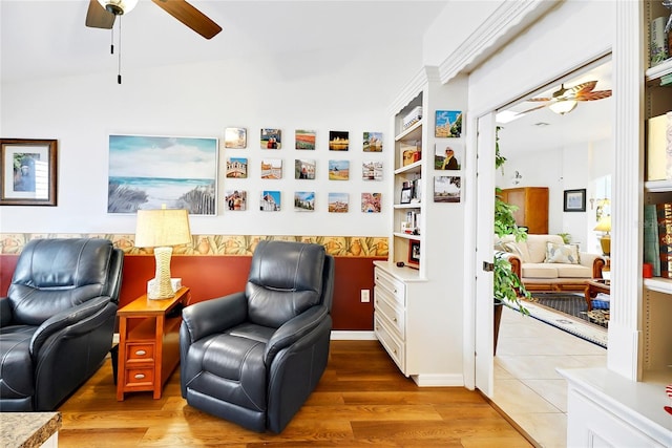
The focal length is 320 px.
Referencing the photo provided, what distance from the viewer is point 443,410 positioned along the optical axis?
2160 millimetres

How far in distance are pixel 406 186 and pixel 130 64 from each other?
2.82 m

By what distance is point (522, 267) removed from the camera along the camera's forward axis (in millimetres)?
5242

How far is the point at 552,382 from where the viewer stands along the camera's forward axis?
253 cm

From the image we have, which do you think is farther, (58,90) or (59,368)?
(58,90)

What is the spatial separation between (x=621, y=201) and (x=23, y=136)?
14.4 ft

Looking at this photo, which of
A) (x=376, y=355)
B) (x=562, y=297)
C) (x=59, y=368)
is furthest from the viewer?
(x=562, y=297)

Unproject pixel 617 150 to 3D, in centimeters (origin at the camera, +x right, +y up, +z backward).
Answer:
(97, 25, -111)

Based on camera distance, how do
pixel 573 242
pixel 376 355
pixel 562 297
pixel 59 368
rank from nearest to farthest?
pixel 59 368 < pixel 376 355 < pixel 562 297 < pixel 573 242

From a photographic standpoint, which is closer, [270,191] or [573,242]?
[270,191]

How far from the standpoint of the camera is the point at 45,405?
193cm

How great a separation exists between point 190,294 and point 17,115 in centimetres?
231

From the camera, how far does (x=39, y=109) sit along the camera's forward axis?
3.03 meters

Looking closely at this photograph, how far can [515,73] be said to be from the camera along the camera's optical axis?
76.5 inches

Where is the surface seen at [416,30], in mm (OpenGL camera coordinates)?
(751, 1807, -3020)

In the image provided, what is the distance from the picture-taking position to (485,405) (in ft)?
7.34

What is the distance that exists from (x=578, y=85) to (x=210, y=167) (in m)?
3.47

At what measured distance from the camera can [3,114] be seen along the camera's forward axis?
9.88ft

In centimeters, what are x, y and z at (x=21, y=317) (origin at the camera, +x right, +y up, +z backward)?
(-234, -70, -240)

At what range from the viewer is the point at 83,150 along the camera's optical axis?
308 cm

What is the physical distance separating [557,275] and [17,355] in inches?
250

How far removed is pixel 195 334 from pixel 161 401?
600 millimetres

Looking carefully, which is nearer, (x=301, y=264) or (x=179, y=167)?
(x=301, y=264)
